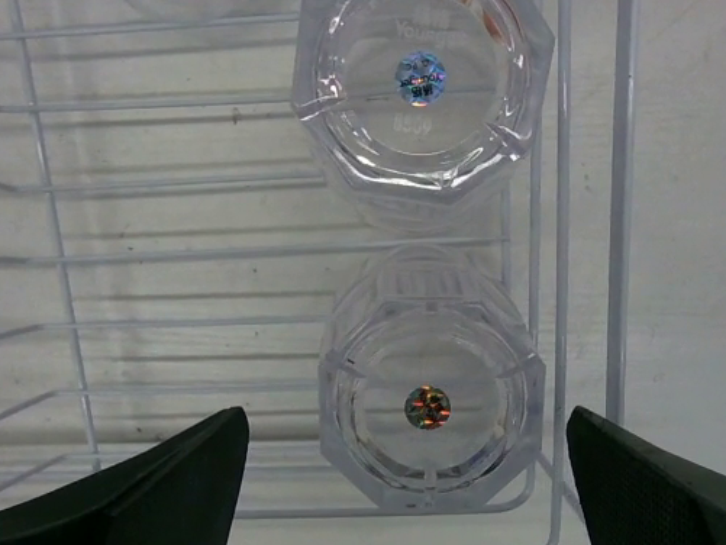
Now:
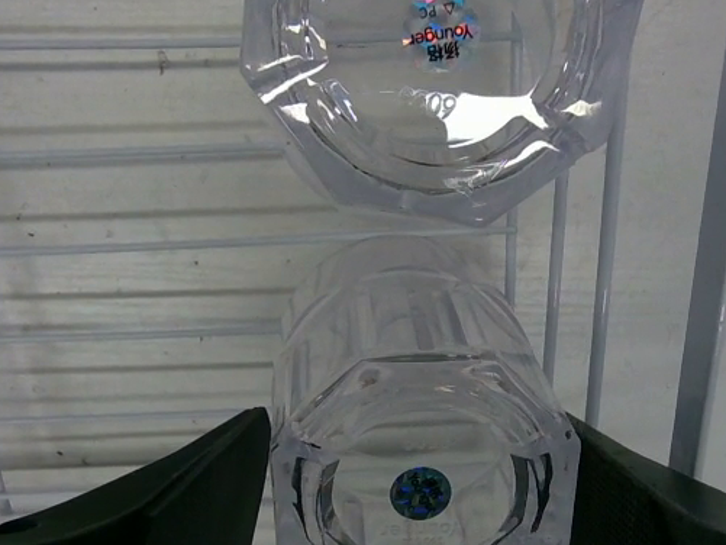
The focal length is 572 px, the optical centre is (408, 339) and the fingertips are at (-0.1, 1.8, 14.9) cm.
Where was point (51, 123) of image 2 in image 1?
[151, 163]
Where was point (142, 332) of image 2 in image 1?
[210, 327]
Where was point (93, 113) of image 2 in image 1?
[182, 155]
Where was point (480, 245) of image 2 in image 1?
[484, 252]
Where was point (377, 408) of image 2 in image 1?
[395, 335]
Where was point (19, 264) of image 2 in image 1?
[120, 271]
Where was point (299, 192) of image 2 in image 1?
[337, 212]
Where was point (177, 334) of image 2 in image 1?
[237, 329]
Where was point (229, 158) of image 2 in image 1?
[283, 186]
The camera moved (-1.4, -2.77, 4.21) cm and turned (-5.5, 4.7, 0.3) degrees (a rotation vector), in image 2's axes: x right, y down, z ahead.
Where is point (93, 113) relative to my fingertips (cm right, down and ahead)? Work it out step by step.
In image 1: (182, 155)
Lens distortion: small
Without the rotation = (182, 155) rotated by (5.5, -4.7, -0.3) degrees = (115, 85)
Disparity in y = 85 − 113 = -28 px
Pixels from centre = 85 − 339 = -254 px
Depth = (focal length × move down − pixels from centre × move ahead) / disparity = (572 × (-2.77) − (-254) × 4.21) / (-28) = (-1584.44 − (-1069.34)) / (-28) = -515.1 / (-28) = 18.4 cm
Right of the camera ≈ -10.3 cm
Down from the camera ≈ -7.4 cm
Offset = (right, down, depth) − fingertips = (-10.3, -7.4, 18.4) − (-0.1, 1.8, 14.9) = (-10.2, -9.2, 3.5) cm
Between the fingers? no
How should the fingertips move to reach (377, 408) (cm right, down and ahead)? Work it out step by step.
In image 1: (395, 335)
Lens distortion: small
Without the rotation = (395, 335) rotated by (5.5, -4.7, -0.3) degrees = (347, 280)
Disparity in y = 280 − 408 = -128 px
Pixels from centre = 280 − 339 = -59 px
Depth = (focal length × move down − pixels from centre × move ahead) / disparity = (572 × (-2.77) − (-59) × 4.21) / (-128) = (-1584.44 − (-248.39)) / (-128) = -1336.05 / (-128) = 10.4 cm
Right of the camera = (x − centre x) × depth / focal length = (377 − 408) × 10.4 / 572 = -0.6 cm
Down from the camera = (y − centre y) × depth / focal length = (408 − 339) × 10.4 / 572 = 1.3 cm
Offset = (right, down, depth) − fingertips = (-0.6, 1.3, 10.4) − (-0.1, 1.8, 14.9) = (-0.5, -0.5, -4.5) cm
Between the fingers? no
